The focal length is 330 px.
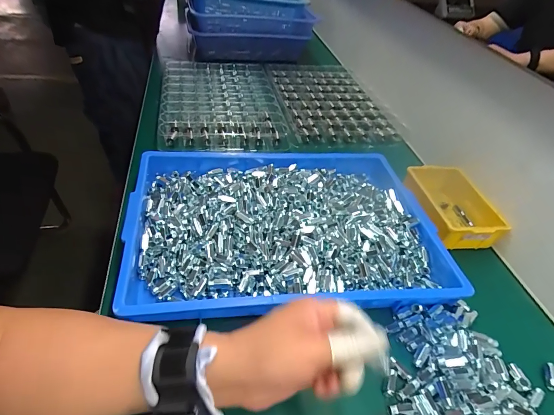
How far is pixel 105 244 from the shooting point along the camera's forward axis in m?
1.733

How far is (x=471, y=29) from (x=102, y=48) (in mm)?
1185

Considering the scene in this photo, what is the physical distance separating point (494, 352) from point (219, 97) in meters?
0.668

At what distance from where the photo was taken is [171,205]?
1.514 feet

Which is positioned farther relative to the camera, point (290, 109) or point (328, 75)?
point (328, 75)

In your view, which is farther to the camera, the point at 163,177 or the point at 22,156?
the point at 22,156

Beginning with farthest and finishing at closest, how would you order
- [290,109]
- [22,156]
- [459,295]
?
[22,156] → [290,109] → [459,295]

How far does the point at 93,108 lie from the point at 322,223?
2.564ft

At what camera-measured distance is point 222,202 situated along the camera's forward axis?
465mm

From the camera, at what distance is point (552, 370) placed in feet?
1.319

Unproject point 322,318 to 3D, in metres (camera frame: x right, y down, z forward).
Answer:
(0.038, 0.094, 0.285)

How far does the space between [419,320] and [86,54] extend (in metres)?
0.929

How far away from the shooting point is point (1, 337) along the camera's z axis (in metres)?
0.250

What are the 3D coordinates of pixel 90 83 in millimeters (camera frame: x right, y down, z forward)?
(-500, -332, 841)

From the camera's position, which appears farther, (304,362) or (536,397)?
(536,397)

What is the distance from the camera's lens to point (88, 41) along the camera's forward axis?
2.545ft

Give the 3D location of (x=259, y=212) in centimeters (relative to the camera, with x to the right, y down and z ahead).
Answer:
(-2.6, 0.7, 45.9)

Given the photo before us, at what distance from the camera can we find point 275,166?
56.7 centimetres

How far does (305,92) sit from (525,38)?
3.703 ft

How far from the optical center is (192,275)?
1.321 ft

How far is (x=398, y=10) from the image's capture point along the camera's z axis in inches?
50.73

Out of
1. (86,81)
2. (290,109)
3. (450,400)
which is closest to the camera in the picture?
(450,400)
